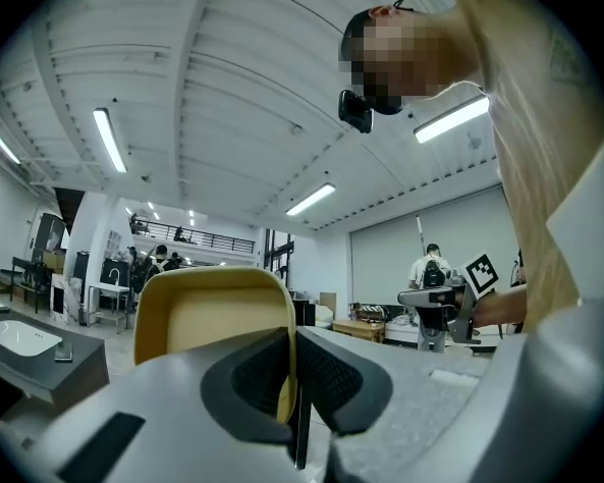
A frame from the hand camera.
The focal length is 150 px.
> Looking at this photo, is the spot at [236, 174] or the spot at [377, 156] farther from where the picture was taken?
the spot at [236, 174]
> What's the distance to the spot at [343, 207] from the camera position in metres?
approx. 4.1 metres
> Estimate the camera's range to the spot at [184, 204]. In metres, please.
approx. 3.4 metres
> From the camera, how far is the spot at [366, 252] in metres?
approx. 4.3 metres
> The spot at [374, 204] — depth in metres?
approx. 3.9 metres
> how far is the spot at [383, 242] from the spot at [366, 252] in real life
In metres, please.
approx. 0.6 metres
